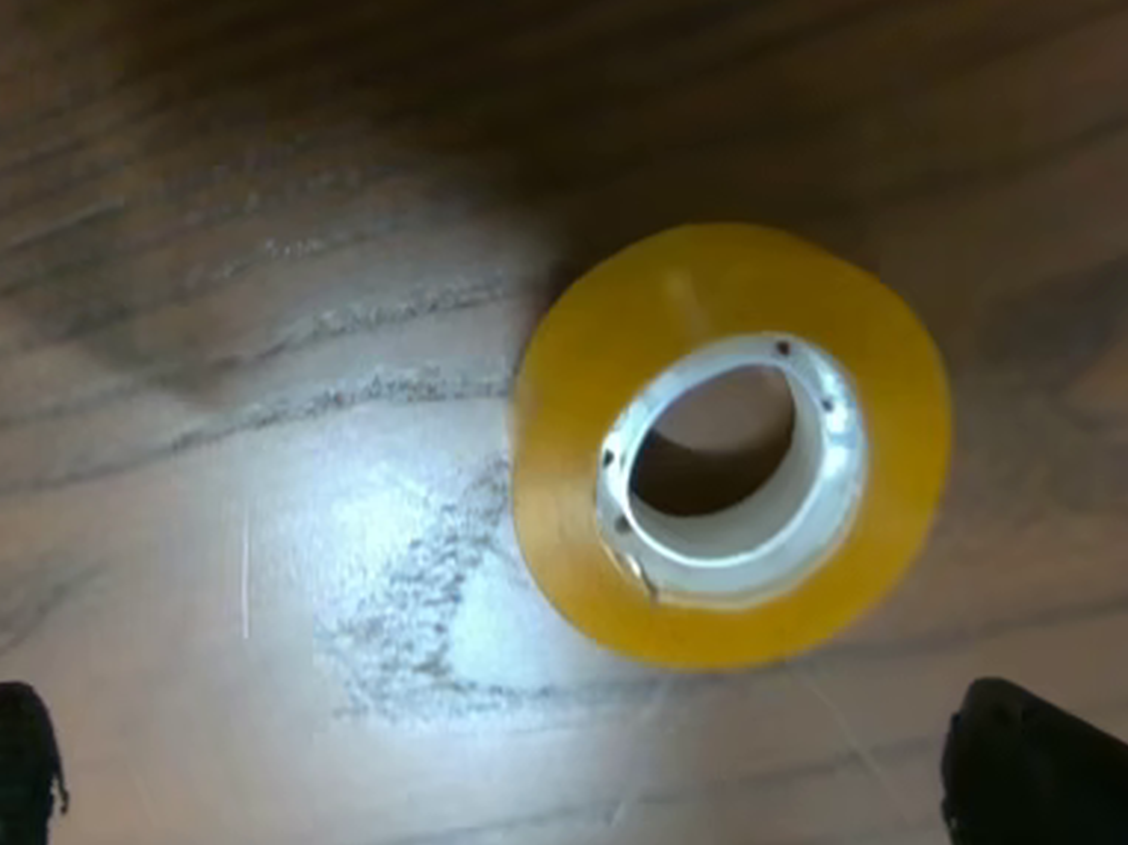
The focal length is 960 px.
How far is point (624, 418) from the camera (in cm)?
11.5
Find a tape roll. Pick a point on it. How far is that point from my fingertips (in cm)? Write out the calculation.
Where the fingertips would meet: pixel (491, 761), depth ≈ 9.5 cm
Tape roll: pixel (721, 589), depth ≈ 12.3 cm
Forward = object depth − fingertip depth = 12.3 − 9.5 = 2.8 cm
Right of the fingertips ≈ 3.0 cm
Down from the fingertips ≈ -1.2 cm
Total distance = √(forward² + right² + down²) = √(2.8² + 3.0² + (-1.2)²) = 4.3 cm
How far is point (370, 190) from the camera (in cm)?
12.1
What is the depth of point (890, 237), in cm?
12.5
